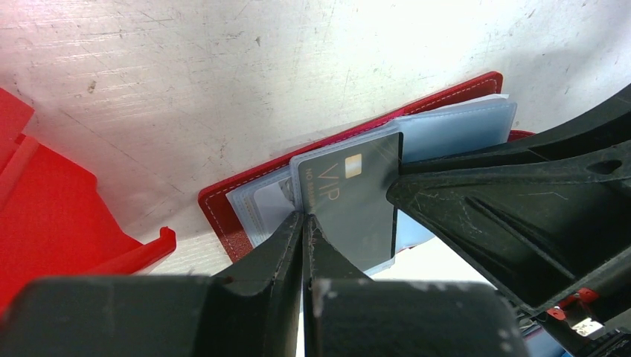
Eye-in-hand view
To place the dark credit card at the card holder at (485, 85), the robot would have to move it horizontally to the right in the image.
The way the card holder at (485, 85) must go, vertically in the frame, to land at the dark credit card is down.
